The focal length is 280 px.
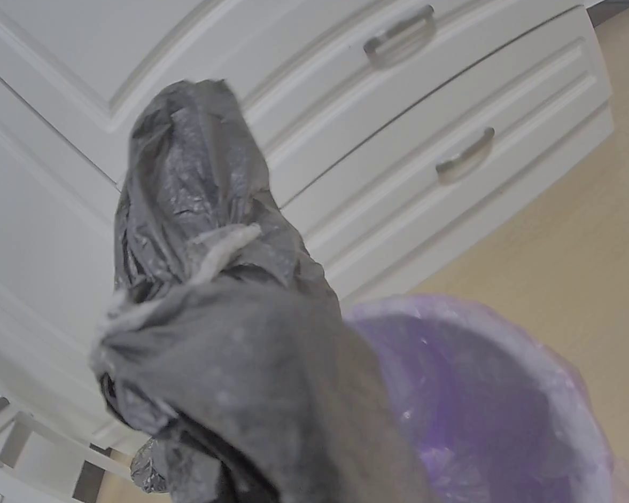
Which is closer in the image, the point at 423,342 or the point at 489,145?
the point at 423,342

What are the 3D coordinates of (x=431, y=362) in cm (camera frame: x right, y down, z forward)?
(7.5, 6.7, 15.9)

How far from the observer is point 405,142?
1.192 feet

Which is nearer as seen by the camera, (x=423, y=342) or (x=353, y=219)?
(x=423, y=342)

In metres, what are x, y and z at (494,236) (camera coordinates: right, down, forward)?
(0.314, -0.035, 0.449)

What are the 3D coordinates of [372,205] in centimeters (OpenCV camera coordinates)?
(8.3, -6.5, 39.7)

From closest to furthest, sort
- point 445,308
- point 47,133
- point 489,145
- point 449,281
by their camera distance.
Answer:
1. point 445,308
2. point 47,133
3. point 489,145
4. point 449,281

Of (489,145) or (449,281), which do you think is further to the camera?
(449,281)

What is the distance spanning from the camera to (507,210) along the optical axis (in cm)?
44.2

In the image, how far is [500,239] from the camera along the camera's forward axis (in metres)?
0.438

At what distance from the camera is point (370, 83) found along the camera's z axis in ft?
1.063

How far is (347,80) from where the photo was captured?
0.319 metres

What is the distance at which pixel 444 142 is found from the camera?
370 mm

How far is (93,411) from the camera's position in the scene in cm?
50.6

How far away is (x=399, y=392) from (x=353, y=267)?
26.1cm

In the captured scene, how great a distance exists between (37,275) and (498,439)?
63.0 centimetres

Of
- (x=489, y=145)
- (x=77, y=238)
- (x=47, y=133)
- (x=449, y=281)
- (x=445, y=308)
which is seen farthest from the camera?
(x=449, y=281)

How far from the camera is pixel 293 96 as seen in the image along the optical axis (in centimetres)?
31.8

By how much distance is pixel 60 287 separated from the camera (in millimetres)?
358

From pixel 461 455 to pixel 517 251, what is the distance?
0.355m

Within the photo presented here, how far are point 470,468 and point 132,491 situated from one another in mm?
876

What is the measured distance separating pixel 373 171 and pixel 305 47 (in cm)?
17.6

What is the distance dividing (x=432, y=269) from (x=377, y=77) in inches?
12.36
